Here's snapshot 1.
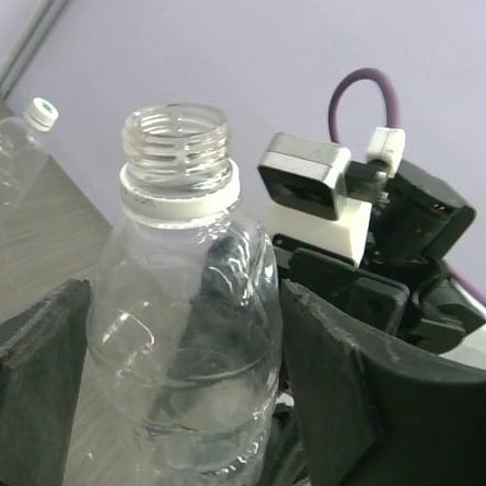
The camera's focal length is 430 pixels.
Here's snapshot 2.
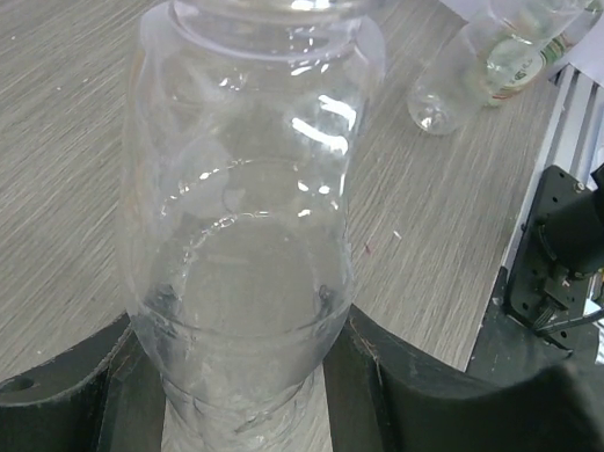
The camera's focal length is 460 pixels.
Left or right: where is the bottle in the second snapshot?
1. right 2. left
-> 1
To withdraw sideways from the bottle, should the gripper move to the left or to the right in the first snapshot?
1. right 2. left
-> 1
